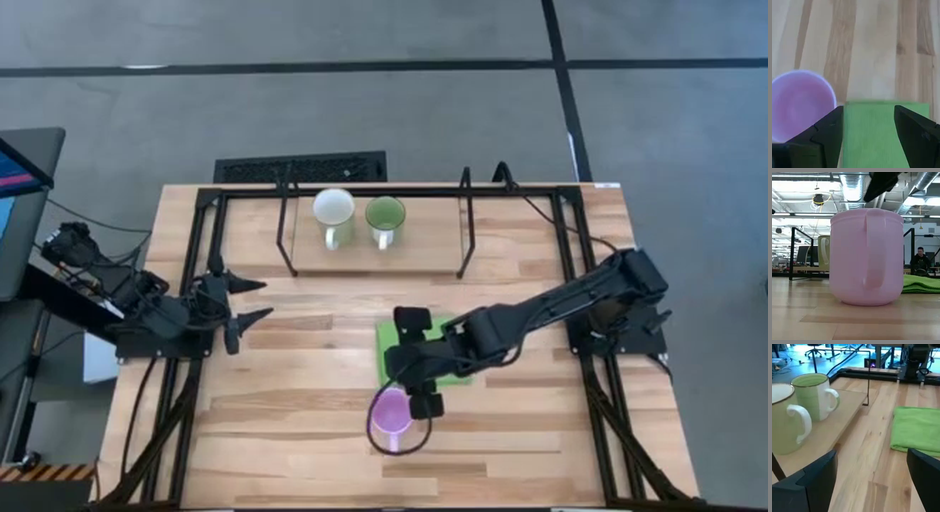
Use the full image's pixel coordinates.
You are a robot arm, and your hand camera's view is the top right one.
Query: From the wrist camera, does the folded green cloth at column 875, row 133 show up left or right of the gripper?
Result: right
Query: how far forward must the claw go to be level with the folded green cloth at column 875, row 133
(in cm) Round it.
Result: about 11 cm
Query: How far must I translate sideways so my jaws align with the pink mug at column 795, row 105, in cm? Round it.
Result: left 11 cm
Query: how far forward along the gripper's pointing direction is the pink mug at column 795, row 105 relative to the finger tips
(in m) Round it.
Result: about 0.13 m
